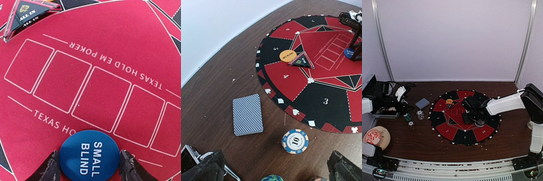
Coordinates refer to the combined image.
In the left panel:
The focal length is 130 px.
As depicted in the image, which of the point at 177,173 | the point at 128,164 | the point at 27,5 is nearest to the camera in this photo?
the point at 128,164

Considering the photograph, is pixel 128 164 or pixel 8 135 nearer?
pixel 128 164

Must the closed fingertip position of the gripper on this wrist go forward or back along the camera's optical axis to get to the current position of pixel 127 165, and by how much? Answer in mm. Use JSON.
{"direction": "back", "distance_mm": 20}

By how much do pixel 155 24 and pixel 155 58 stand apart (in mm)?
45

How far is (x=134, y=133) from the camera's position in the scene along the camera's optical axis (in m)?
0.10

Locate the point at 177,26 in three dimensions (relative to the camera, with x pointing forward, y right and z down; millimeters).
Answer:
(121, 110, -79)

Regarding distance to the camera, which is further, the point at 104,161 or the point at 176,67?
the point at 176,67

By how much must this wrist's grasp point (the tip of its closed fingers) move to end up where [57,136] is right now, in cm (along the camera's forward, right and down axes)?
(0.4, -2.6, -1.6)

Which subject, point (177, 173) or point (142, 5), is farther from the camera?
point (142, 5)

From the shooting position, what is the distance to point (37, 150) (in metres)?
0.09

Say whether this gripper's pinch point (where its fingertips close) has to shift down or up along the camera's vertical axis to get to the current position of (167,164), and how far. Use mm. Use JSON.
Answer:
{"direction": "down", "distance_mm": 18}

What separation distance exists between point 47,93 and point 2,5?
148mm

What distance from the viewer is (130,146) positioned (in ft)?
0.32

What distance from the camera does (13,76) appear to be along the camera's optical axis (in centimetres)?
10.4

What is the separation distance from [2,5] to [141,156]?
0.24 metres

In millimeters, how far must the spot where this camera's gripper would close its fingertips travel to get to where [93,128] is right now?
24

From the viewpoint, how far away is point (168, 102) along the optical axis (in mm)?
104

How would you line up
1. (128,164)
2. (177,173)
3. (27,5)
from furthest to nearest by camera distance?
(27,5) → (177,173) → (128,164)

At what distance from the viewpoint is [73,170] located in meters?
0.09

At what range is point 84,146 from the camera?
92 mm

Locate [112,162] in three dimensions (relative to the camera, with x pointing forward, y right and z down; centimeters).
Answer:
(9.0, 1.8, 5.7)

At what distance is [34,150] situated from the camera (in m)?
0.09

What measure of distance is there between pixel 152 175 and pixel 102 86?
96 mm

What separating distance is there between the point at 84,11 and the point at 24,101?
0.351 feet

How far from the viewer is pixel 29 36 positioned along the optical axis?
0.366ft

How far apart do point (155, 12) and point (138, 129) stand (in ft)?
0.45

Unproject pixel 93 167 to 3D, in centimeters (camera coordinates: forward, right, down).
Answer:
(8.9, 0.3, 6.1)
